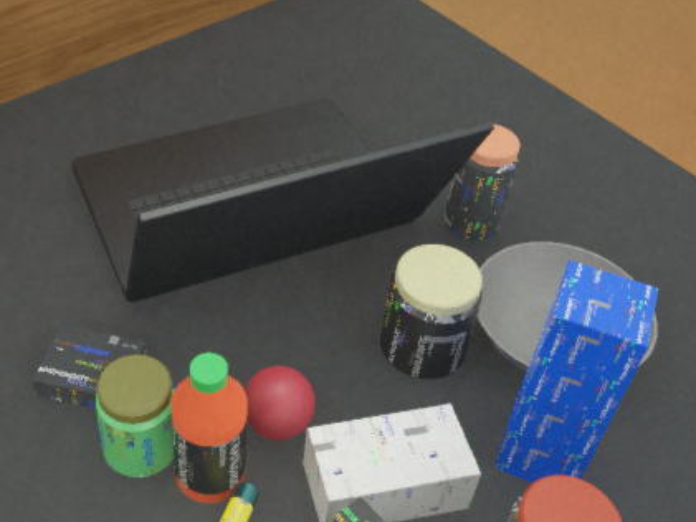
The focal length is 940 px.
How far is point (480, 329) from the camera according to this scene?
1.005 m

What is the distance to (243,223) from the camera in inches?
34.81

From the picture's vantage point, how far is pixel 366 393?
93.5cm

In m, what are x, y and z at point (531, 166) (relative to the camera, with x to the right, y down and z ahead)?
(0.225, -0.118, 1.192)

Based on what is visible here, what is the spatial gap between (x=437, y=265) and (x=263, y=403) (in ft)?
0.689

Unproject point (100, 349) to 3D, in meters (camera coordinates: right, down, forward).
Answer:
(-0.241, 0.087, 0.904)

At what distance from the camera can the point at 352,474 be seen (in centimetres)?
80.6

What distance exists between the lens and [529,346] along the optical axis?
3.255 ft

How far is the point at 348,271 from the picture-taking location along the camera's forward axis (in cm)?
104.2

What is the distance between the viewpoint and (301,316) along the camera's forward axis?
992mm

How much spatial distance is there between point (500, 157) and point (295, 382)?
0.331 metres

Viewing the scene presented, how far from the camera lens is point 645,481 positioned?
90.4 centimetres

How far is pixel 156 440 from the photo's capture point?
0.808m

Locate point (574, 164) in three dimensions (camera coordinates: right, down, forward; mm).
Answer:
(279, -121, 1202)
